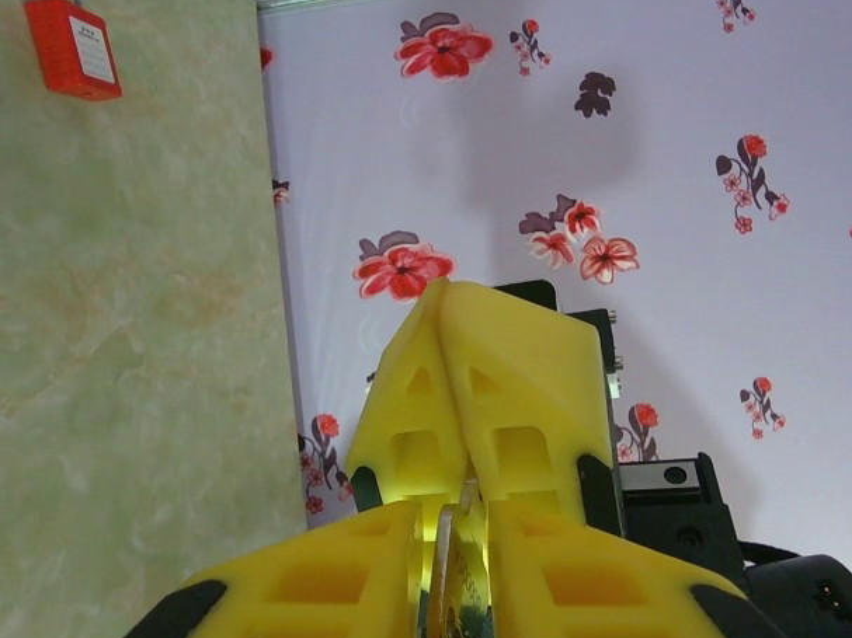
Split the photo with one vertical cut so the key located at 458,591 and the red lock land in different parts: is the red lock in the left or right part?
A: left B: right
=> A
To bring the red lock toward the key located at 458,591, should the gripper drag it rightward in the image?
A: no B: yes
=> B
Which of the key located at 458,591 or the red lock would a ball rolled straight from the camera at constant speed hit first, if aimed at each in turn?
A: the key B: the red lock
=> A
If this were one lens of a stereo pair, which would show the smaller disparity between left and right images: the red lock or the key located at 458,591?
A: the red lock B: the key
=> A
